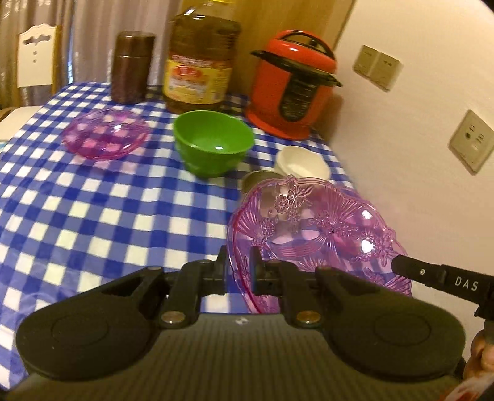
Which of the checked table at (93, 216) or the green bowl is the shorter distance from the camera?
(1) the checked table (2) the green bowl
1
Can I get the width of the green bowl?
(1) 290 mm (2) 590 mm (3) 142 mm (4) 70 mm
3
